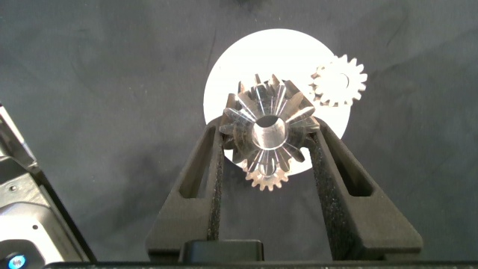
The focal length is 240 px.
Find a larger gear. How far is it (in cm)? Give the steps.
Position in the image: (263, 144)
Edge pixels: (233, 160), (303, 95)
Span in the image = sqrt((303 - 233)^2 + (160 - 95)^2) = 96 px
Actual span: about 4.2 cm
Distance from the camera = focal length * actual span / span in the image = 240 * 4.2 / 96 = 10.5 cm
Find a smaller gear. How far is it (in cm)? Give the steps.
Position in the image: (339, 78)
Edge pixels: (313, 81), (366, 79)
Span in the image = sqrt((366 - 313)^2 + (81 - 79)^2) = 53 px
Actual span: about 4.2 cm
Distance from the camera = focal length * actual span / span in the image = 240 * 4.2 / 53 = 19.0 cm
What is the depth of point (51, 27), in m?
0.24
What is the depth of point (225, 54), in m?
0.22
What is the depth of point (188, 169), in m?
0.09
